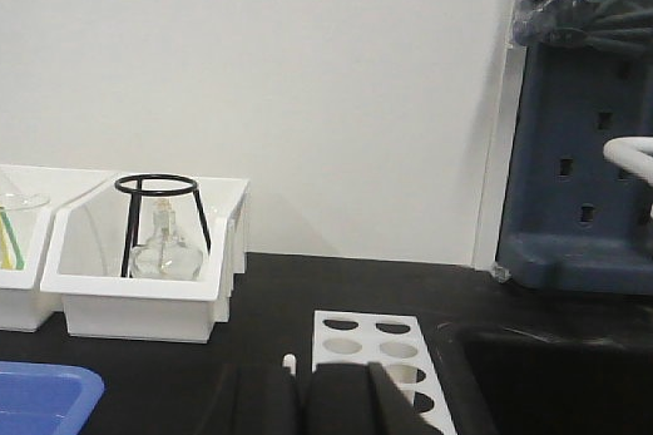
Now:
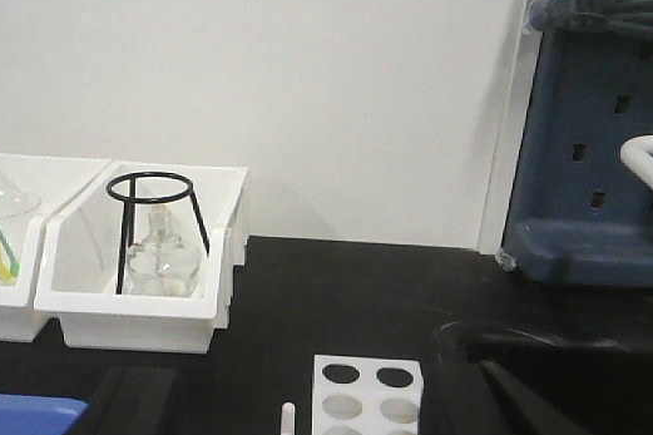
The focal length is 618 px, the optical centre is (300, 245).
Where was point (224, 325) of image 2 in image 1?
[225, 319]
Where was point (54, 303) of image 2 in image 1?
[60, 286]
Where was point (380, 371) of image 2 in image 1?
[379, 324]
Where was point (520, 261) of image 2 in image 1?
[514, 270]
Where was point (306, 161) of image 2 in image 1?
[305, 178]
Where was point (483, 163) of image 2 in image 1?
[475, 180]
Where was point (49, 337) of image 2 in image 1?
[52, 328]
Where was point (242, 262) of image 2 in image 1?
[242, 270]
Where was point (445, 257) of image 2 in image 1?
[441, 272]
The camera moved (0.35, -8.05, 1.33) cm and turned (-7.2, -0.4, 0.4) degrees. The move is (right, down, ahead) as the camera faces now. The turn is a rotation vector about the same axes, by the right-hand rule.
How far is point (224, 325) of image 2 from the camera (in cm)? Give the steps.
Match in image 1: (225, 319)
Lens distortion: small
With the camera's turn undone = (225, 319) rotated by (7.2, 0.4, -0.4) degrees = (230, 241)
Shift in y = 241 − 325 = -84 px
Pixels from centre = 241 − 245 = -4 px
Depth = (focal length × move down − pixels from centre × move ahead) / shift = (618 × (-8.05) − (-4) × 1.33) / (-84) = (-4974.9 − (-5.32)) / (-84) = -4969.58 / (-84) = 59.2 cm
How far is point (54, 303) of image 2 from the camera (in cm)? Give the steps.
Match in image 1: (60, 286)
Lens distortion: small
With the camera's turn undone = (60, 286) rotated by (7.2, 0.4, -0.4) degrees = (65, 210)
Shift in y = 210 − 303 = -93 px
Pixels from centre = 210 − 245 = -35 px
Depth = (focal length × move down − pixels from centre × move ahead) / shift = (618 × (-8.05) − (-35) × 1.33) / (-93) = (-4974.9 − (-46.55)) / (-93) = -4928.35 / (-93) = 53.0 cm
